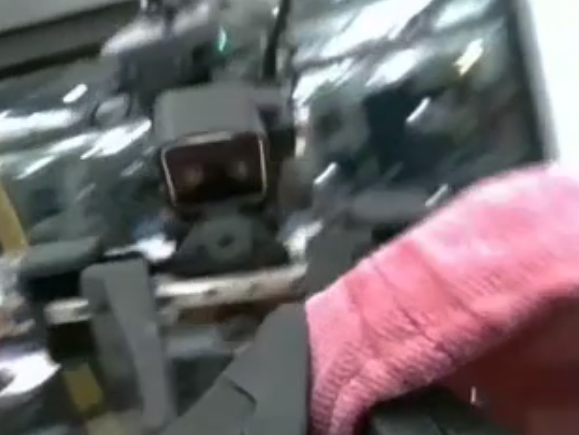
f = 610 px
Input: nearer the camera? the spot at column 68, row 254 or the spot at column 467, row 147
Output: spot at column 68, row 254
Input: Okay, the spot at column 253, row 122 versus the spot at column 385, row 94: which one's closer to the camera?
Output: spot at column 253, row 122
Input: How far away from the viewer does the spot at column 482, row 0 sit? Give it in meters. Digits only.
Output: 3.59
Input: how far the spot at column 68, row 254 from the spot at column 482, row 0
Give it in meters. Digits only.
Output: 3.74
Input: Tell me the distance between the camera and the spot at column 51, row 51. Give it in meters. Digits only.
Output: 3.17
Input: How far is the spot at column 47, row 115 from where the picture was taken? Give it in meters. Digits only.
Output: 3.27
